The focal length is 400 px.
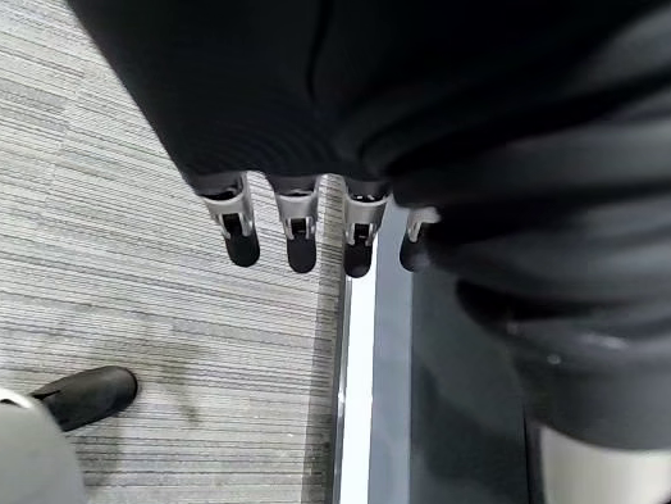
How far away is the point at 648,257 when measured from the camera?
0.184ft

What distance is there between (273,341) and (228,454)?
188mm

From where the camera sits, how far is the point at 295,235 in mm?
190

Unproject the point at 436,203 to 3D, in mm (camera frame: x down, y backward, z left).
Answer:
(-9, -75, -19)

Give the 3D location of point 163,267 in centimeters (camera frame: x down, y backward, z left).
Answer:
(2.5, -63.0, 26.4)

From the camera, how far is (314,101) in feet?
0.238

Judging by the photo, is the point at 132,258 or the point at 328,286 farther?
the point at 328,286

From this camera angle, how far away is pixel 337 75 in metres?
0.065

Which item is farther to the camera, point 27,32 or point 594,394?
point 27,32

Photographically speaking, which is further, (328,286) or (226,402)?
(328,286)

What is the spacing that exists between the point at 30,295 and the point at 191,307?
7.99 inches

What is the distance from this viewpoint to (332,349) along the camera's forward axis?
722 mm

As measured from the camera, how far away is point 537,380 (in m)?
0.076

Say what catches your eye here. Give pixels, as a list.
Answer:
- floor (87, 212)

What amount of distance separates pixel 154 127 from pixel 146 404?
1.983 feet

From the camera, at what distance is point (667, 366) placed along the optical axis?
63mm

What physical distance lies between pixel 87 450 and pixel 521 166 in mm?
674

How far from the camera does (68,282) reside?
578mm
